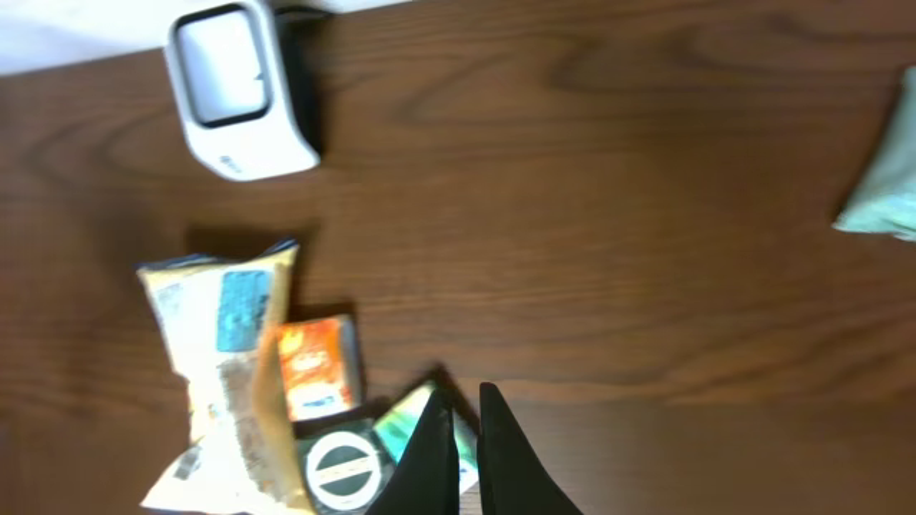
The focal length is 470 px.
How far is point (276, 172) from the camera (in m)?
0.404
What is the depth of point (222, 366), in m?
0.325
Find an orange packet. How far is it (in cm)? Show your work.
Pixel: (317, 344)
Edges: (313, 321), (326, 415)
Size in pixels = sqrt((326 - 313)**2 + (415 - 321)**2) = 95 px
True size ~ 7.1 cm
Distance from the camera = focal length * true size / size in pixels = 470 * 7.1 / 95 = 35.1 cm
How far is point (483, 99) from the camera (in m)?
0.388
